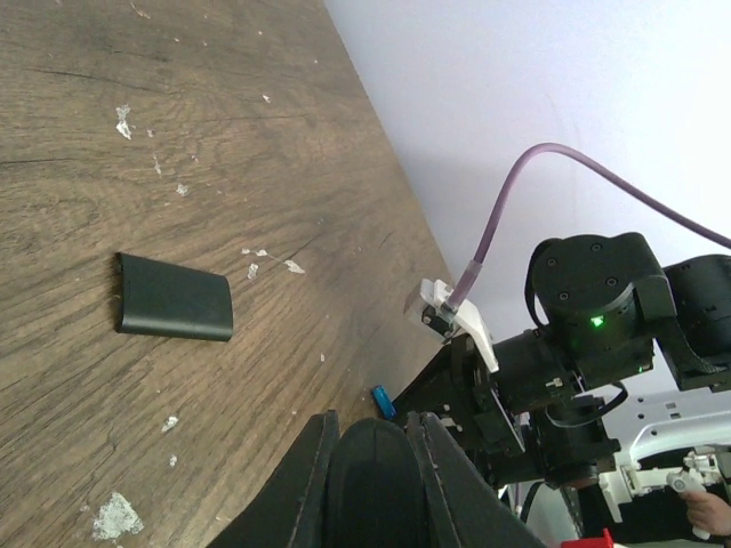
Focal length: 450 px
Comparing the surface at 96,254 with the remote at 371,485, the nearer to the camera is the remote at 371,485.
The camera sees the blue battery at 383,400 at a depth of thirty-eight centimetres.
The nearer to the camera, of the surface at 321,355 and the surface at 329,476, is the surface at 329,476.
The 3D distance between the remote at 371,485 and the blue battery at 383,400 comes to thirty-two centimetres.
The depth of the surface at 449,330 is thirty-three centimetres.
